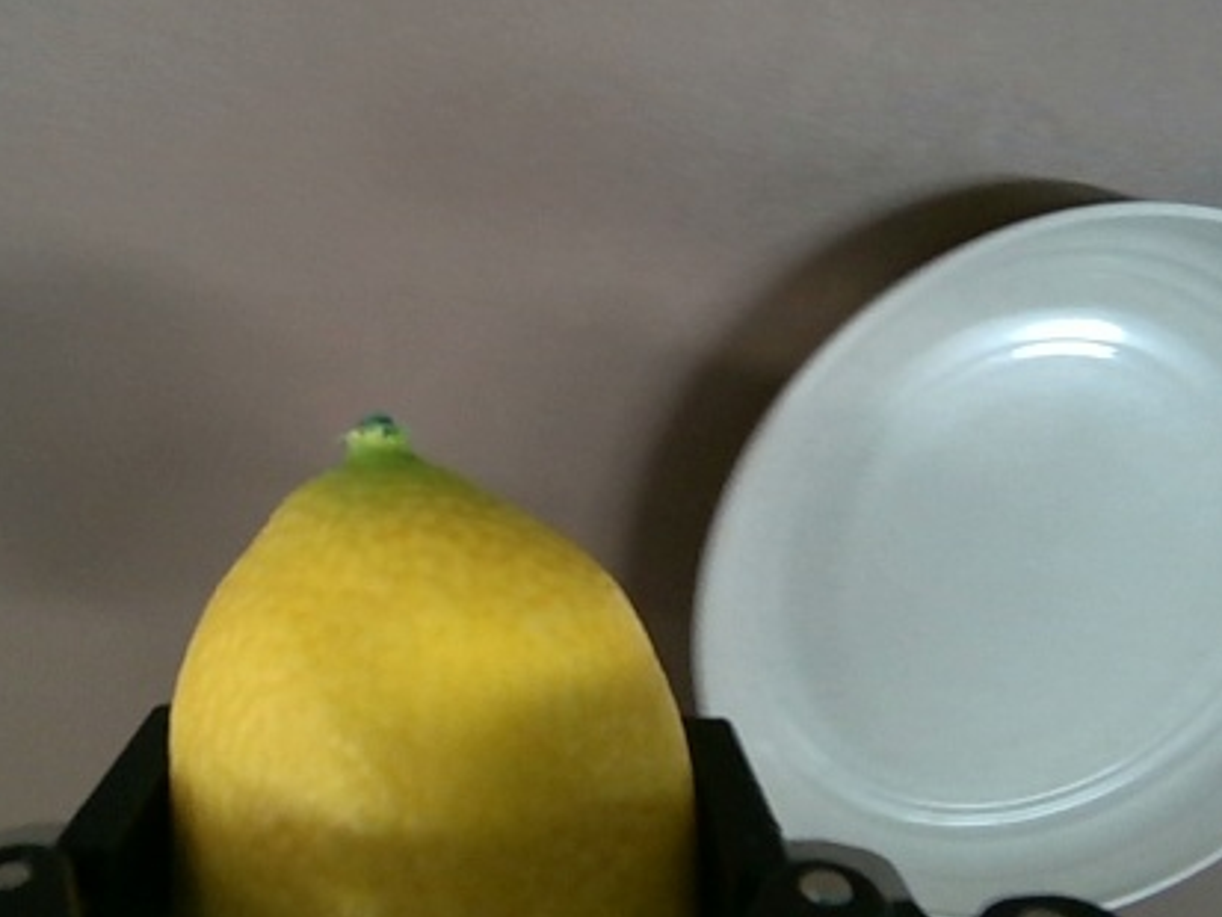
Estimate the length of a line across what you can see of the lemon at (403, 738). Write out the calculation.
Actual size ≈ 5.7 cm
Edges: (173, 738), (682, 738)
Size in the image = 682 - 173 = 509 px
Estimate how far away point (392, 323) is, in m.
0.26
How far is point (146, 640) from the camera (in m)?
0.28
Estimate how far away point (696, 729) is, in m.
0.15
